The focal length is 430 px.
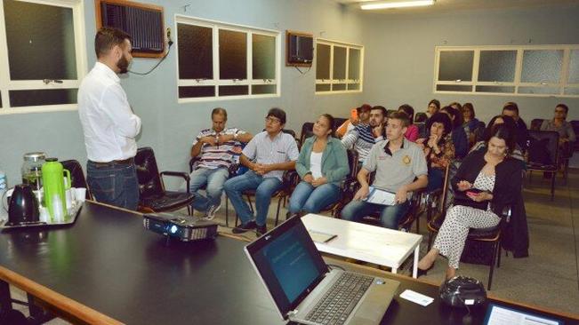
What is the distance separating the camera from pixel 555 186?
6.35 meters

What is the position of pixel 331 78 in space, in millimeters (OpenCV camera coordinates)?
(783, -1573, 8039)

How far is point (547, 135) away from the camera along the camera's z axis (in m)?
5.62

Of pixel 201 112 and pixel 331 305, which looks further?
pixel 201 112

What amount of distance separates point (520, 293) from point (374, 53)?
7.13 m

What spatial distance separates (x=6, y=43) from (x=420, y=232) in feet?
12.9

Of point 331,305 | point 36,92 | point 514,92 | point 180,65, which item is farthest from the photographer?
point 514,92

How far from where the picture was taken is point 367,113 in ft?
18.9

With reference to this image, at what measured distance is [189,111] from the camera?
4836mm

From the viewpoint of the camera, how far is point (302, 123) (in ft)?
23.3

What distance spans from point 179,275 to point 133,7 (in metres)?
3.25

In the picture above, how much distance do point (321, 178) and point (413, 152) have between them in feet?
2.67

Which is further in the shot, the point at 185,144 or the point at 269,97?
the point at 269,97

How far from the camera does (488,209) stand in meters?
3.14

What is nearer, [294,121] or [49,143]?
[49,143]

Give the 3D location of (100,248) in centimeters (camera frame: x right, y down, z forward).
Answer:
(-74, 33, 167)

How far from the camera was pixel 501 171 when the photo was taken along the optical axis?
10.2 feet

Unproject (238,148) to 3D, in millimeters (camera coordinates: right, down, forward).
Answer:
(-551, -150, 4668)

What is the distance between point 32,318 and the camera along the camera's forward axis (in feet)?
7.94

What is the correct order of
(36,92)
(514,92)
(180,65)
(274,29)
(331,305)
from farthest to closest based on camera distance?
(514,92) > (274,29) > (180,65) > (36,92) > (331,305)

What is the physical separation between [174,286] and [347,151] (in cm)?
277

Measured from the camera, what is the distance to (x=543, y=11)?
7.88 meters

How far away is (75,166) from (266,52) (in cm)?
376
